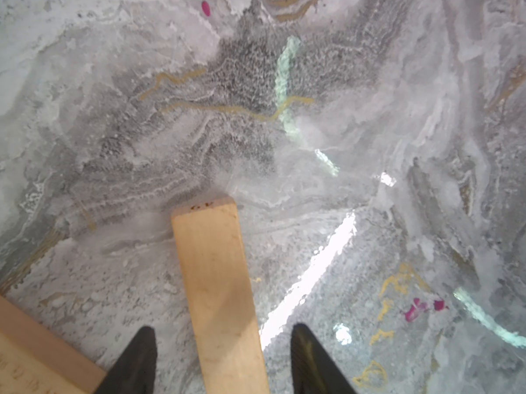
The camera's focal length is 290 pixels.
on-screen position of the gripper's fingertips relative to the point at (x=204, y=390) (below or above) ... above
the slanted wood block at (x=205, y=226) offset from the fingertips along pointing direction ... 1.0 in
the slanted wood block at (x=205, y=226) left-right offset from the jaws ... 0.3 in left
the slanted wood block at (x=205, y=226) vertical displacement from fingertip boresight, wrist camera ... 0.9 in up
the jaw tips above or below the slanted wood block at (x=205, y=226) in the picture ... below
